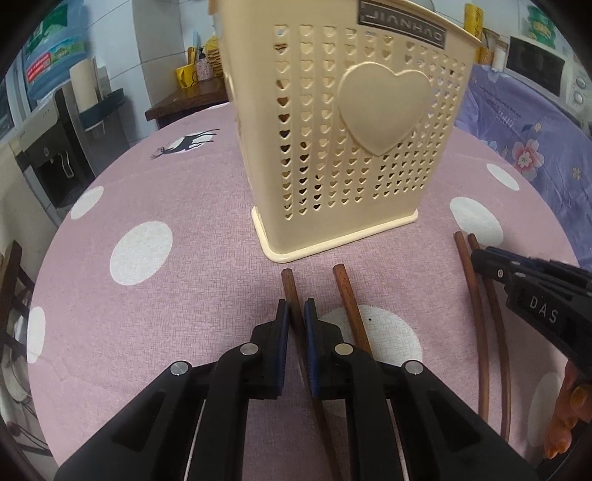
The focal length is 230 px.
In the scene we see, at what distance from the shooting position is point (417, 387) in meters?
0.053

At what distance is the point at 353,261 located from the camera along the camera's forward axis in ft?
0.490

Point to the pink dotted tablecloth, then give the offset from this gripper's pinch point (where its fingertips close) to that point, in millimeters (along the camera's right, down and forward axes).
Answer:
(166,184), offset (-145, -105, 86)

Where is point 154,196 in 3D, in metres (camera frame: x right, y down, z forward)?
(-0.153, -0.056, 0.206)

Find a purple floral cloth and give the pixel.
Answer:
(518, 122)

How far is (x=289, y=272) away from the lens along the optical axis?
143 millimetres

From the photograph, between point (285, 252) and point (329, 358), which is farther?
point (285, 252)

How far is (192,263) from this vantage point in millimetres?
152

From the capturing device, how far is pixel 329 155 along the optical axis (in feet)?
0.325

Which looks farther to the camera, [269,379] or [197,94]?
[197,94]

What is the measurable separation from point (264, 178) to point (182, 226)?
4.43 inches

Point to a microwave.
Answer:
(536, 70)

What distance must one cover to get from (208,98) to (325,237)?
2.141ft

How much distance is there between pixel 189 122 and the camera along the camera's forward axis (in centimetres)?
34.7

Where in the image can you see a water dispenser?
(55, 147)

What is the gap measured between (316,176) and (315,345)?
7.9 cm

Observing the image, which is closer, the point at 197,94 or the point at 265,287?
the point at 265,287

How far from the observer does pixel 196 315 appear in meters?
0.128

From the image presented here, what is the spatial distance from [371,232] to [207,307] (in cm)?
12.4

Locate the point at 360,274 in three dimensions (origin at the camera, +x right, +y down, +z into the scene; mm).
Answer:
(42, 17, 143)

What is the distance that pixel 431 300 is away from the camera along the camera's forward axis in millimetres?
128

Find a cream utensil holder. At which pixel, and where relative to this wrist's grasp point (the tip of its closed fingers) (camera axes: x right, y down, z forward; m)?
(333, 147), offset (0.017, -0.080, -0.035)
